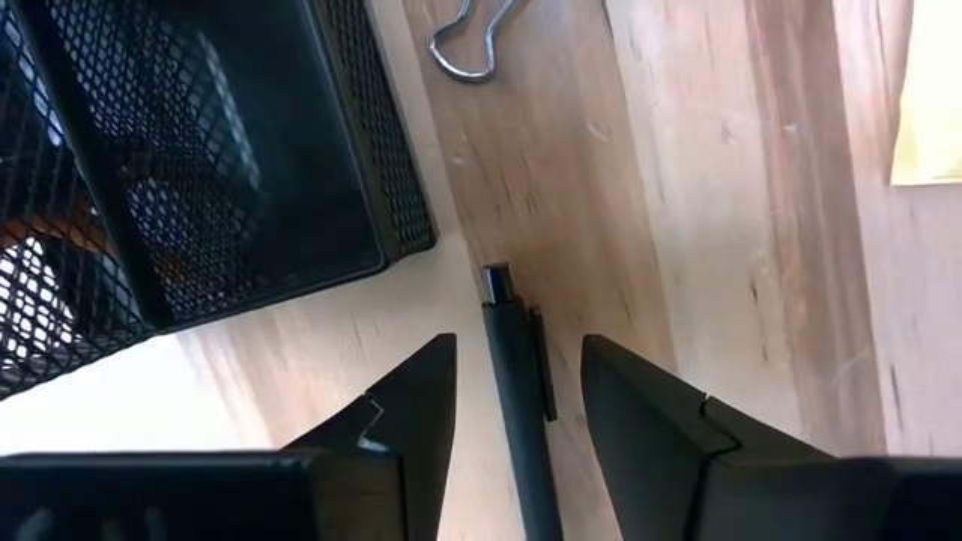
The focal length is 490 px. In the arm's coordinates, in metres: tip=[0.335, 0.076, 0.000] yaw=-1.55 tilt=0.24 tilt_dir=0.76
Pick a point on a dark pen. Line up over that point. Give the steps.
Dark pen: at (513, 322)
Going straight down, the gripper lands at: (531, 349)
Offset right in the image ~ -0.005 m
Offset up in the image ~ 0.006 m
Image right, in the arm's axes = (cos(yaw), sin(yaw)) = (cos(-1.55), sin(-1.55)) = (0.021, -1.000)
Image up, in the arm's axes = (-sin(yaw), cos(yaw)) = (1.000, 0.021)
Move = offset right * image right + offset up * image up = -0.005 * (0.021, -1.000) + 0.006 * (1.000, 0.021) = (0.006, 0.005) m
New position = tip + move = (0.335, 0.076) + (0.006, 0.005) = (0.341, 0.081) m
Length of the move = sqrt(0.006**2 + 0.005**2) = 0.008 m
Lined up before moving (within 0.02 m)? 0.008 < 0.02, so yes
